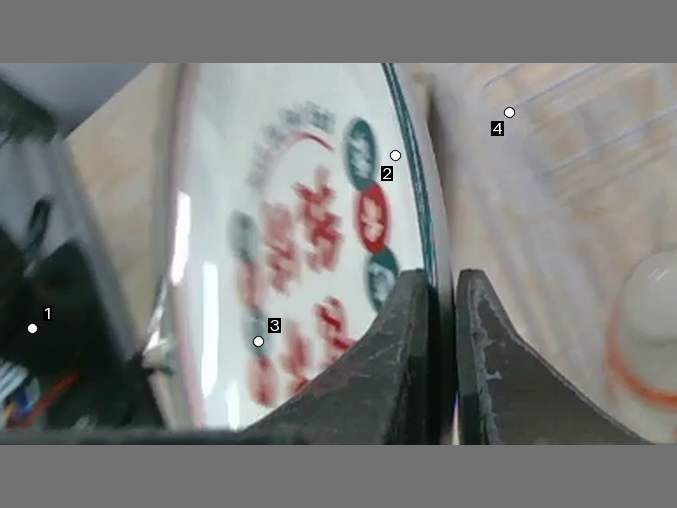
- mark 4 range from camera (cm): 51
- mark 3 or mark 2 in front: mark 2
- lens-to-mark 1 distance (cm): 59
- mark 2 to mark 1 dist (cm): 48
